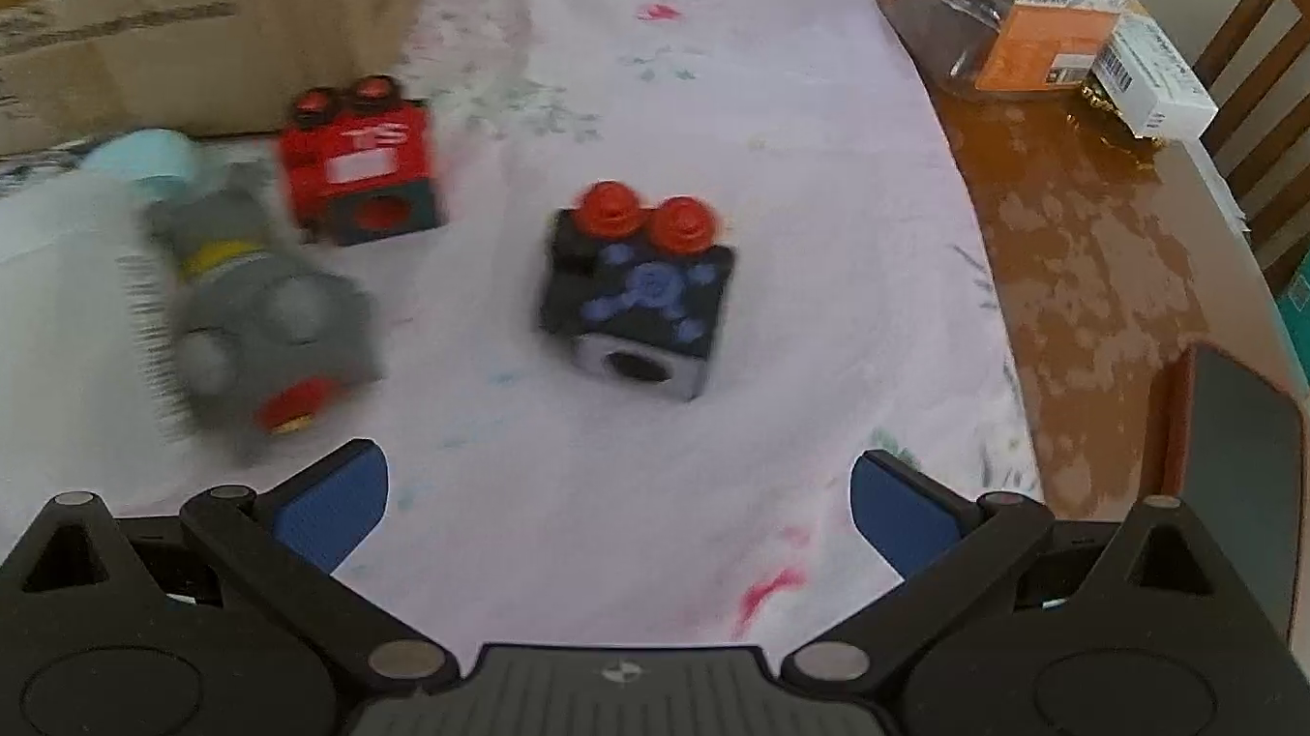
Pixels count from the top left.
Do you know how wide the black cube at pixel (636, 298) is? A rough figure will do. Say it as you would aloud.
Five centimetres.
